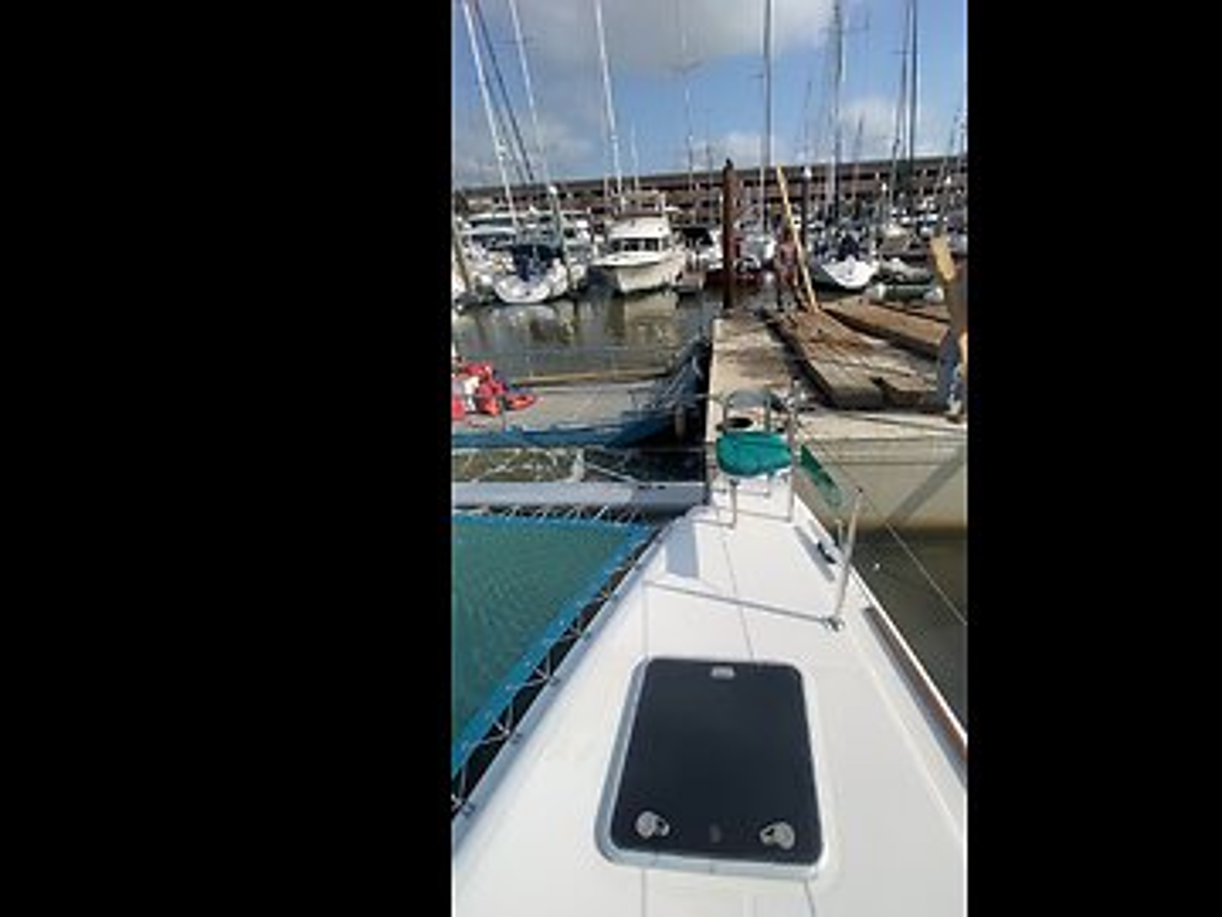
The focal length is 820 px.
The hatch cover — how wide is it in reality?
About 0.45 m.
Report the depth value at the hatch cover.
About 1.78 m.
